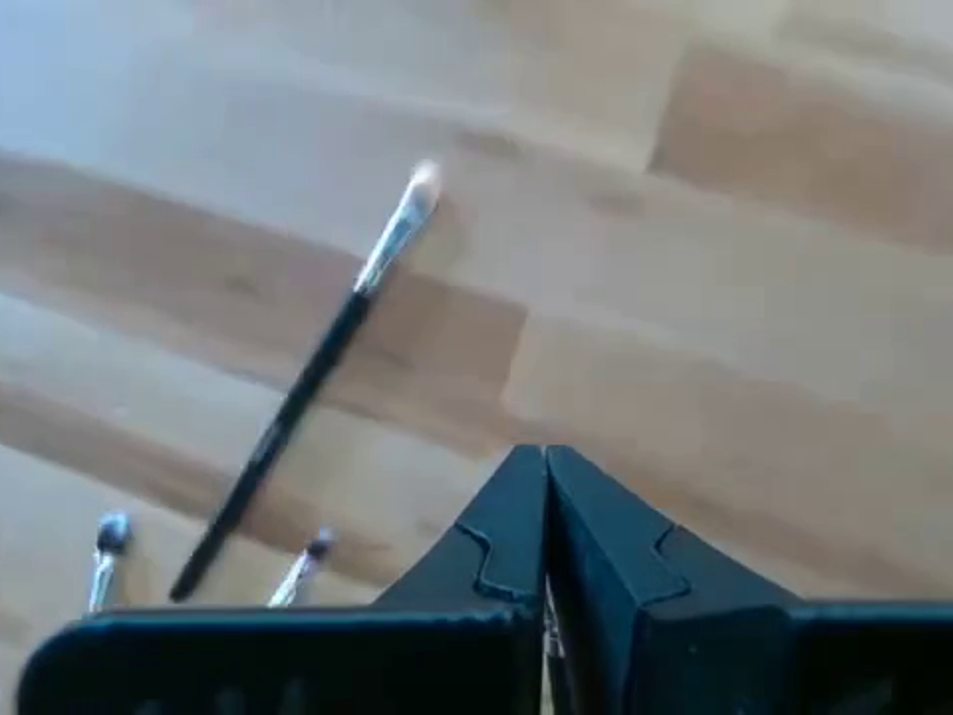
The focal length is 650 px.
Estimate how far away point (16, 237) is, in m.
0.197
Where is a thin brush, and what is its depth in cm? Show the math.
Position in the image: (419, 199)
Edges: (187, 596), (437, 167)
Span in the image = sqrt((437 - 187)**2 + (596 - 167)**2) = 497 px
Physical span ~ 14.2 cm
Depth = focal length * physical span / span in the image = 650 * 14.2 / 497 = 18.6 cm
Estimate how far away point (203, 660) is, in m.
0.035
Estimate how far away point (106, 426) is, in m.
0.191
